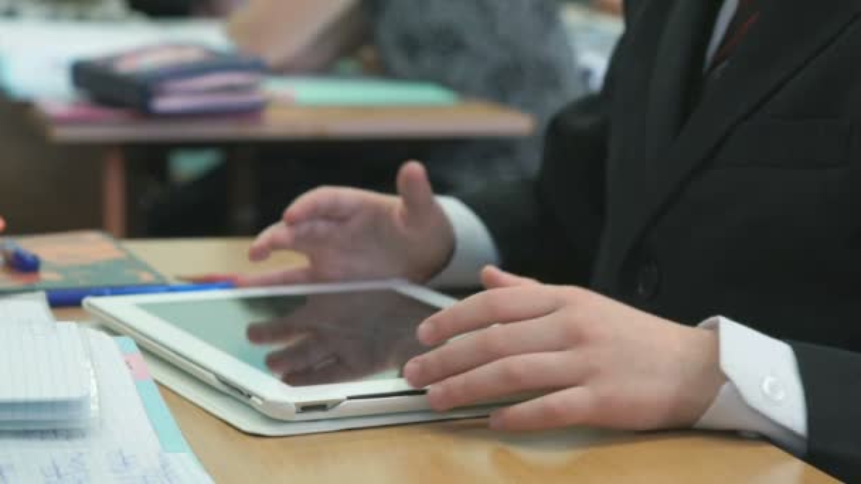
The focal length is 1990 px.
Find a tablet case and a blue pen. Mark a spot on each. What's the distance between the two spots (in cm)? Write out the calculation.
Tablet case: pixel (271, 425), depth ≈ 103.0 cm
Blue pen: pixel (123, 290), depth ≈ 124.3 cm
Offset across the image ≈ 12.7 cm
Depth offset = 124.3 - 103.0 = 21.3 cm
Distance = sqrt(offset across the image^2 + depth offset^2) = sqrt(12.7^2 + 21.3^2) = 24.8 cm
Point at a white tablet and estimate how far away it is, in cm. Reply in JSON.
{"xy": [288, 343], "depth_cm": 111.2}
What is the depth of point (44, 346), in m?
1.034
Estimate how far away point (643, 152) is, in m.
1.325
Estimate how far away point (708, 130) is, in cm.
124.8
